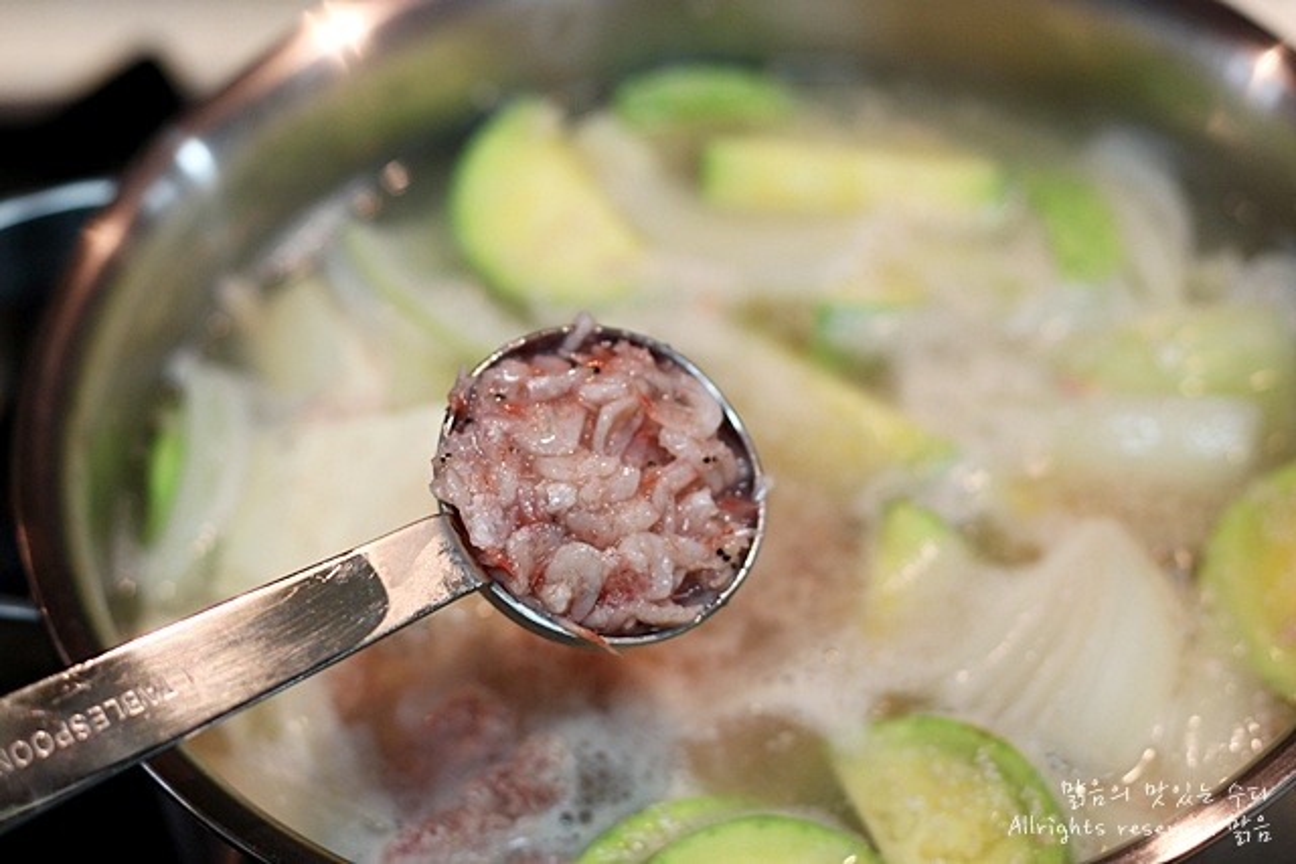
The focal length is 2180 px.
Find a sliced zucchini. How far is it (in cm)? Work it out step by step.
Pixel: (843, 175)
Edge pixels: (701, 170), (1005, 187)
Apparent size = √((1005 − 701)² + (187 − 170)²) = 304 px
True size ≈ 5.7 cm
Depth = focal length × true size / apparent size = 2180 × 5.7 / 304 = 40.9 cm
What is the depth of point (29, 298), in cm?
42.5
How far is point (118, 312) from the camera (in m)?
0.372
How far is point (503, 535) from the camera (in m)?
0.307
